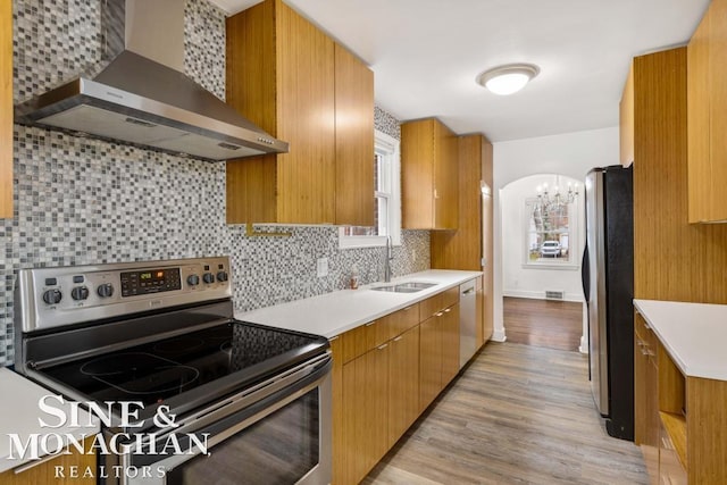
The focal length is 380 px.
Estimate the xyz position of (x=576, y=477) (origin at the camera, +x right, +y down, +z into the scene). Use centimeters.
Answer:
(118, 130, 209)

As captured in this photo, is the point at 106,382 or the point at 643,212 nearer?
the point at 106,382

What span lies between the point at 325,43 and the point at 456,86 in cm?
124

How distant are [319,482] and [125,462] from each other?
84 cm

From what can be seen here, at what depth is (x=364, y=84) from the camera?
245 cm

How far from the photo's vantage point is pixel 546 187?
296 inches

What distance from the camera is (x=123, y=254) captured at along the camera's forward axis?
147 centimetres

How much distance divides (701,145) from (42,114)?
2843 millimetres

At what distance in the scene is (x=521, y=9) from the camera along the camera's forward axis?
1.92 m

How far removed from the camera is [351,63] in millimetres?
2312

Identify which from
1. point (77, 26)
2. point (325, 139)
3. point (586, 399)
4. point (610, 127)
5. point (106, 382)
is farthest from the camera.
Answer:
point (610, 127)

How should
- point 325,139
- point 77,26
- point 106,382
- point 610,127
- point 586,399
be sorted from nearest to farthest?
point 106,382 < point 77,26 < point 325,139 < point 586,399 < point 610,127

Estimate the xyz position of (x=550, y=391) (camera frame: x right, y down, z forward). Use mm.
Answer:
(1575, 1255, 3197)

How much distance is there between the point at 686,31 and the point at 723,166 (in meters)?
1.00

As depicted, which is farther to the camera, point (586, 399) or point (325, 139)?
point (586, 399)

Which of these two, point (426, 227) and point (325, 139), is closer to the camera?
point (325, 139)

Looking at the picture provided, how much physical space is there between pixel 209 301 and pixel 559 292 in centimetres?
731

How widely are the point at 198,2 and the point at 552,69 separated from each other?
2242mm

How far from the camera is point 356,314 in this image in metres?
1.95

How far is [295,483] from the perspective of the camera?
134 centimetres

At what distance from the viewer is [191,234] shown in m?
1.71

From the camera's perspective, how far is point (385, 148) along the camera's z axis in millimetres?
3506

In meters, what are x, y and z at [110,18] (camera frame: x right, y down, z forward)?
(-0.94, -0.83, 1.41)
